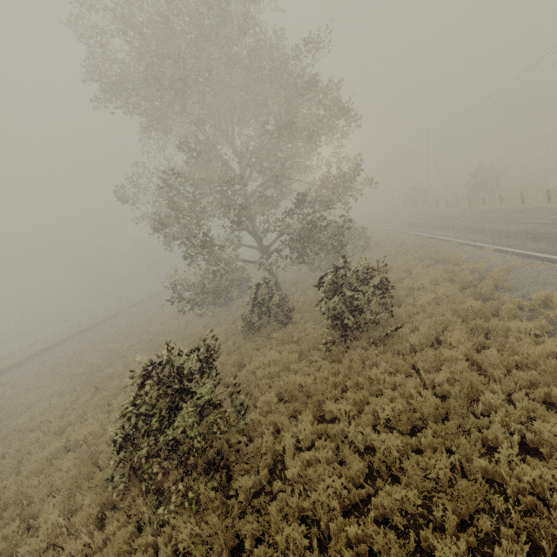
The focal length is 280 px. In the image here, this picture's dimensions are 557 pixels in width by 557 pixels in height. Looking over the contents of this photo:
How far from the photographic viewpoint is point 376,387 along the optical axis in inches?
297

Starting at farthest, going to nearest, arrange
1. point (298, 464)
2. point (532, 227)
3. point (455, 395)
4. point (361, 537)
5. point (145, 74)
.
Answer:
point (532, 227)
point (145, 74)
point (455, 395)
point (298, 464)
point (361, 537)

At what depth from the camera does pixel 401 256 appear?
19125 millimetres

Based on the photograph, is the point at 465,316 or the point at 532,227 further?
the point at 532,227

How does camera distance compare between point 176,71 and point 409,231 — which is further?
point 409,231

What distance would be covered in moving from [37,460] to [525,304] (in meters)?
16.0

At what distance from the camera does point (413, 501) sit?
471 cm

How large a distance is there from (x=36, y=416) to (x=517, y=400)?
18.5m

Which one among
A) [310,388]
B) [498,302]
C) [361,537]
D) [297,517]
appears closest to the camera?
[361,537]

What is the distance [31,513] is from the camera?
715 centimetres

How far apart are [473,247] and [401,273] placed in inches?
201

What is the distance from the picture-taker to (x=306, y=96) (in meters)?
13.9

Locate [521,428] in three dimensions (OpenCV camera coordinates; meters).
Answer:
(4.51, 2.78, 5.16)

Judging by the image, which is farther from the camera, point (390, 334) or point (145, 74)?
point (145, 74)

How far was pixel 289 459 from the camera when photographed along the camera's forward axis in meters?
6.16

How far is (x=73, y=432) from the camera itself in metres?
10.7

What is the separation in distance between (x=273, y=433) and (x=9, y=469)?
9.44 meters

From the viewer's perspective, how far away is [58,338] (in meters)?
34.8

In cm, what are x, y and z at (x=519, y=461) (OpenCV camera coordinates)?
(385, 293, 446)

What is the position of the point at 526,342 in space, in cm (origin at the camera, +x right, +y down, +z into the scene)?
(630, 162, 707)
